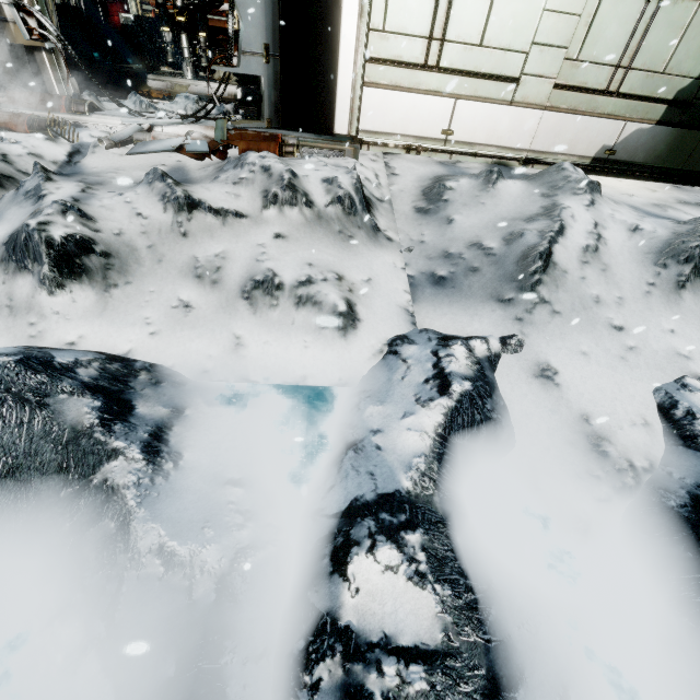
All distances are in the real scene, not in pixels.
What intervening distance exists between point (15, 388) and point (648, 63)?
1050 centimetres

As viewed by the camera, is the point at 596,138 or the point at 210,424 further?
the point at 596,138

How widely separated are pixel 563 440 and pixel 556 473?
36 cm

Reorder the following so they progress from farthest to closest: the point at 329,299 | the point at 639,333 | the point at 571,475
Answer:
the point at 639,333 → the point at 329,299 → the point at 571,475

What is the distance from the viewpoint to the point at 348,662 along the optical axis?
1769 mm

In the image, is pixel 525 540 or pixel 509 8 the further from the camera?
pixel 509 8

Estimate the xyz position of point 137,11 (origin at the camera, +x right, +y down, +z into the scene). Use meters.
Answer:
(-7.10, -11.30, 11.69)

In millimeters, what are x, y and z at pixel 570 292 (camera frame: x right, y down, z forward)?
(2750, -716, 4367)

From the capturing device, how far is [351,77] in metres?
6.56

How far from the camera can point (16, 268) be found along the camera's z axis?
3502mm

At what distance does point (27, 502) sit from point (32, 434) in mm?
452

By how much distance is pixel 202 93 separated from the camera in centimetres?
1152

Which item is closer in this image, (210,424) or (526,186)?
(210,424)

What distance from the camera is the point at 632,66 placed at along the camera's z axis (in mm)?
6531

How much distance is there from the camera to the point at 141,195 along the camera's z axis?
4148 mm

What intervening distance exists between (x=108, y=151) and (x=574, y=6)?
26.8 feet

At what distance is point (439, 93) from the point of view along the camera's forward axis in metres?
6.67

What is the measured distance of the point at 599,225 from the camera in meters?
5.05

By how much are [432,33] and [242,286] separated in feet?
19.4

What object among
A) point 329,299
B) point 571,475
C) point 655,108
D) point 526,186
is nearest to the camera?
point 571,475

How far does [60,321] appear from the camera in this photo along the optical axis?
3475 mm

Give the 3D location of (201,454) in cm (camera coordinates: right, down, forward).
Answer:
(-118, 83, 279)

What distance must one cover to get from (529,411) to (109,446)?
3.64 meters
